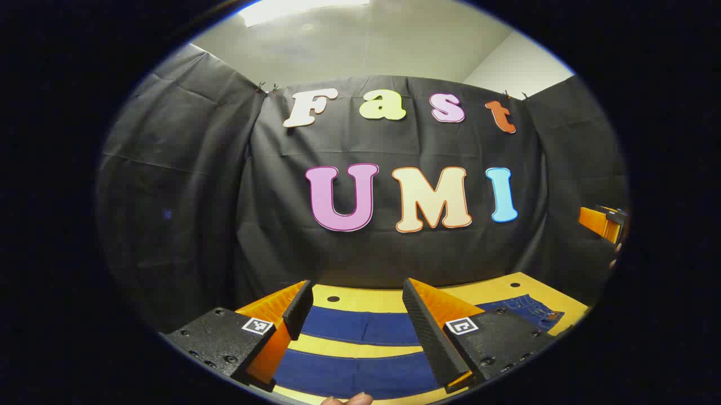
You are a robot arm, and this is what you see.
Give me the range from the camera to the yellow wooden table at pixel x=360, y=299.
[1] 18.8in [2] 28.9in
2
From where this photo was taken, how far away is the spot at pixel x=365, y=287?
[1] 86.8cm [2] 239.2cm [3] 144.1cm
1
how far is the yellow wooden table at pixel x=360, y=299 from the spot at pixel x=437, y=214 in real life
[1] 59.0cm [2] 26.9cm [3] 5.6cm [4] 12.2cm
1
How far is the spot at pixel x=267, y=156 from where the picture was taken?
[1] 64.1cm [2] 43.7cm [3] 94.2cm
3
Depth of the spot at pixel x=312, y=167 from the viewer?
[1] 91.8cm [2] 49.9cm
1
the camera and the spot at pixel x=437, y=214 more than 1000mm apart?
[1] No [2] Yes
1
